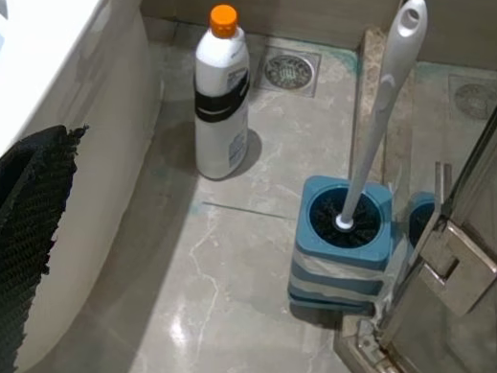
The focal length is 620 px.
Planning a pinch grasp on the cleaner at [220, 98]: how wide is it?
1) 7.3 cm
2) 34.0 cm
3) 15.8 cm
1) 7.3 cm
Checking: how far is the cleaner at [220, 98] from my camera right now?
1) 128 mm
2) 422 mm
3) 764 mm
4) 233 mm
3) 764 mm
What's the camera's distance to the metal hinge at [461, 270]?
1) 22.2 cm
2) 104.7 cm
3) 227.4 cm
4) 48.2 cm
4) 48.2 cm
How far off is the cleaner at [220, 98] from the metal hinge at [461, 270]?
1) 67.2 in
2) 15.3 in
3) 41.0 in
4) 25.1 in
2) 15.3 in
